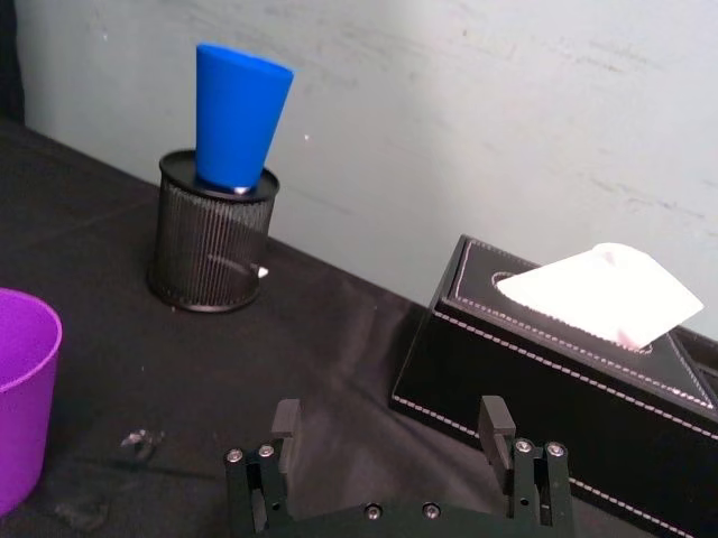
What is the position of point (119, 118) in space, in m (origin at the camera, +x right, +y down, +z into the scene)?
(-0.438, -0.278, 0.803)

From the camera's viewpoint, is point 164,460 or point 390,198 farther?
point 390,198

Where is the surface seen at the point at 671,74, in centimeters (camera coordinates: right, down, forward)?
(36.3, -22.7, 50.7)

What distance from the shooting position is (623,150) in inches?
21.72

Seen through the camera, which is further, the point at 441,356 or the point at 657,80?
the point at 657,80

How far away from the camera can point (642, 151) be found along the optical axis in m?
0.545

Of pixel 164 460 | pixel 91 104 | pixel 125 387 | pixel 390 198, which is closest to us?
pixel 164 460

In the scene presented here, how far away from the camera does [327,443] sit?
0.263m

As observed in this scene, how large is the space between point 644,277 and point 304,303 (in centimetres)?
25.5

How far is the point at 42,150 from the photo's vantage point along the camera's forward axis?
0.473 m

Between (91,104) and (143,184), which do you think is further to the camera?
(91,104)

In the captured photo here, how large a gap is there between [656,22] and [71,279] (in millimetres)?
639

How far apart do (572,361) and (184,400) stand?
225 mm

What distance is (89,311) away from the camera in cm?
29.5

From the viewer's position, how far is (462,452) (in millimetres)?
289

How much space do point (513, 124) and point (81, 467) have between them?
0.581 metres

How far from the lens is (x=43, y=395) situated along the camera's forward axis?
0.527ft

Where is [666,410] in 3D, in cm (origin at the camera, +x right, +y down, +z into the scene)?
(17.3, 7.9, 24.5)

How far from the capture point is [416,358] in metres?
0.280

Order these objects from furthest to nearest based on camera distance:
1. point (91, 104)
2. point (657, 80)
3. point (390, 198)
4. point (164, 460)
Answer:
point (91, 104) → point (390, 198) → point (657, 80) → point (164, 460)

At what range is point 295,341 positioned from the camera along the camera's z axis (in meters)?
0.333

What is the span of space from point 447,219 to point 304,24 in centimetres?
34.9

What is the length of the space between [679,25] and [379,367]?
0.510 m
